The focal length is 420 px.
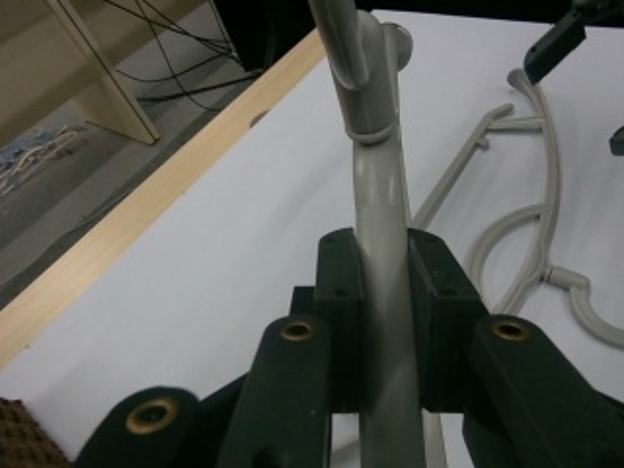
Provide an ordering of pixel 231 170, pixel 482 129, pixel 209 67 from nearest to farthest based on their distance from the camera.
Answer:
1. pixel 482 129
2. pixel 231 170
3. pixel 209 67

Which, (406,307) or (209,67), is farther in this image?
(209,67)

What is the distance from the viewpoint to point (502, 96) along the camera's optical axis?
429 mm

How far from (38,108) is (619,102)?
1638 mm

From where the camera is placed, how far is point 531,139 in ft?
1.256

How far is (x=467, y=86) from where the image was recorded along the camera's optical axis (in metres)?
0.453

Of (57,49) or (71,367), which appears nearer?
(71,367)

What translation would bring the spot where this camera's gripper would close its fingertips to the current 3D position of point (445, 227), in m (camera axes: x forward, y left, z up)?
(0.237, -0.095, 0.013)

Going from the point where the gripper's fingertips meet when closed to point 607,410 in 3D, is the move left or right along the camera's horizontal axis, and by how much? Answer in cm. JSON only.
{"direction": "right", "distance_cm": 1.9}

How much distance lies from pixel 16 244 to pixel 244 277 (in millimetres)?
1634

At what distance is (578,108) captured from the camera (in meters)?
0.390

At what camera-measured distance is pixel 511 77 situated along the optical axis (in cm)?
42.0

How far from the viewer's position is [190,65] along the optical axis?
82.43 inches

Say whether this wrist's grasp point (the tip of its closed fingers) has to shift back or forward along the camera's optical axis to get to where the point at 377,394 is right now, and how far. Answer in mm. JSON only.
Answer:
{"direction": "back", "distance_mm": 31}

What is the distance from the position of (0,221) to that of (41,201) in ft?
0.551

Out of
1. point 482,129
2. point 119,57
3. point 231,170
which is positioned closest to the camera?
point 482,129

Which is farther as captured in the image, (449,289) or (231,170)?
(231,170)

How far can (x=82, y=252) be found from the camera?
0.484m

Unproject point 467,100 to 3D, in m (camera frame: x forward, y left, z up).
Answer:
(0.440, -0.166, 0.143)

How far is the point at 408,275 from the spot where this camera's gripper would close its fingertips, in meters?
0.017

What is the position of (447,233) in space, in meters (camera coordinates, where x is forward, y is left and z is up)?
(0.345, -0.113, 0.001)

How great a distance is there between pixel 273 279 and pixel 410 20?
0.425 meters

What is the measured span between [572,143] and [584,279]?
15.4 centimetres

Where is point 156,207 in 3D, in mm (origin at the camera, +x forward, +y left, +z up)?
(498, 176, 30)

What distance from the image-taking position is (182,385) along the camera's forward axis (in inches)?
12.93

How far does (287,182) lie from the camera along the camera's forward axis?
17.25 inches

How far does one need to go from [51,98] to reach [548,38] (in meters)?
1.634
